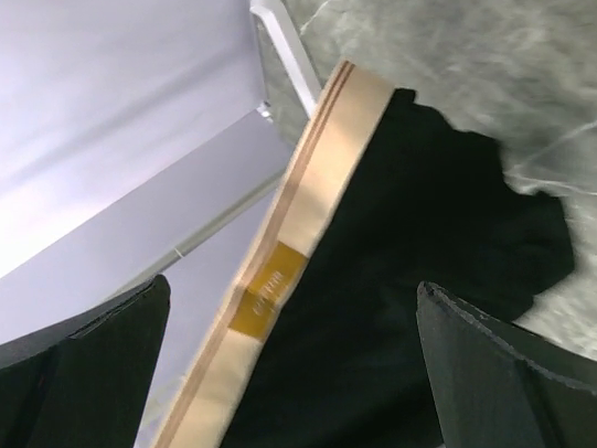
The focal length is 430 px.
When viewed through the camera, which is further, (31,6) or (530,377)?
(31,6)

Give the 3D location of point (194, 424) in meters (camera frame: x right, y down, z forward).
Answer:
(-0.057, 0.109, 0.233)

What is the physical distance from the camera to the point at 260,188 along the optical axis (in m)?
0.538

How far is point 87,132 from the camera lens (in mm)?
603

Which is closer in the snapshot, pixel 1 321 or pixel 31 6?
pixel 31 6

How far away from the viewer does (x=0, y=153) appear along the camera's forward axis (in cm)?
54.5

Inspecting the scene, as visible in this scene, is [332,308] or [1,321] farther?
[1,321]

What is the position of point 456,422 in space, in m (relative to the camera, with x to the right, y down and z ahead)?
(0.040, 0.051, 0.107)

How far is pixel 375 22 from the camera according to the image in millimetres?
392

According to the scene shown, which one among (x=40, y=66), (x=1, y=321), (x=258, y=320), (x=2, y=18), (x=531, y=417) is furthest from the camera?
(x=1, y=321)

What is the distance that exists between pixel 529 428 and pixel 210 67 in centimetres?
67.1

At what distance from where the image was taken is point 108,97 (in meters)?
0.586

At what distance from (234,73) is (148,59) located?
15.4 cm

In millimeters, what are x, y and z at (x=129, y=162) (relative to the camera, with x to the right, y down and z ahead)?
(-265, -96, 686)

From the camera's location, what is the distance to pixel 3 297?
65.8cm

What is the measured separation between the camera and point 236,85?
28.41 inches

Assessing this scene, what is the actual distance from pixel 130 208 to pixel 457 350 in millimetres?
690

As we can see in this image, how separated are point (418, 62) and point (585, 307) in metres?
0.272

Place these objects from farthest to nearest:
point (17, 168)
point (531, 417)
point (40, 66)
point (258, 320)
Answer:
point (17, 168) → point (40, 66) → point (258, 320) → point (531, 417)

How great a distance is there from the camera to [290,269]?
246 millimetres

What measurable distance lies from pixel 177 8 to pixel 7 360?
57.7cm

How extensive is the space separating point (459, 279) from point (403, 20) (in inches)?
8.89

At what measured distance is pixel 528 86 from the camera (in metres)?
0.303
